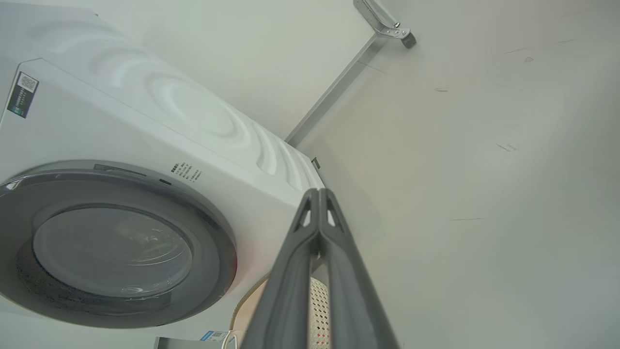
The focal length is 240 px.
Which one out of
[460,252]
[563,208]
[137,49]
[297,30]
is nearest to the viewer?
[563,208]

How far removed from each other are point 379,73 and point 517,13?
0.446m

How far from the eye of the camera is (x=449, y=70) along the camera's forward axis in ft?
2.092

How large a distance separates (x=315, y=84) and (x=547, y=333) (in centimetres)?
102.0

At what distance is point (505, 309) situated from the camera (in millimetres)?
354

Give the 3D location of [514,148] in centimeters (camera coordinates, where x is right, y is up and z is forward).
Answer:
(39.2, 8.8, 43.3)

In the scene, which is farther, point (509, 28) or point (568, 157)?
point (509, 28)

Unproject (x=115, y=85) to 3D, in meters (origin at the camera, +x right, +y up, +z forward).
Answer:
(-0.346, 0.197, 0.418)

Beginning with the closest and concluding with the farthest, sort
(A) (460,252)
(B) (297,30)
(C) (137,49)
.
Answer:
(A) (460,252) → (C) (137,49) → (B) (297,30)

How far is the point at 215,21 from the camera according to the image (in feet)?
2.666

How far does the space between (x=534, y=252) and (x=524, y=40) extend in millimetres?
473

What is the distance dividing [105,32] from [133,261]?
567 millimetres

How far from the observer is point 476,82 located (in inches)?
21.78

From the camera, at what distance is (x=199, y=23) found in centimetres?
80.8

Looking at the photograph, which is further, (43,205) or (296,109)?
(296,109)

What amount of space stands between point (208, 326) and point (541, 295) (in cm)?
82.7

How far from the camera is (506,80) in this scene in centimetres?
49.3

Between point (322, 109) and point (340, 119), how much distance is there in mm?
172

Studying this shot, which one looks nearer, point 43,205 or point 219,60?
point 43,205

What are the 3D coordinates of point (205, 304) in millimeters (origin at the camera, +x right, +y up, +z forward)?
(-265, -286, 615)

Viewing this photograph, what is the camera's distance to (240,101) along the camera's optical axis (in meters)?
0.994

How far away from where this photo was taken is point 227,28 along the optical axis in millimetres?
833

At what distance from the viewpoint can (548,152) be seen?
1.262 ft
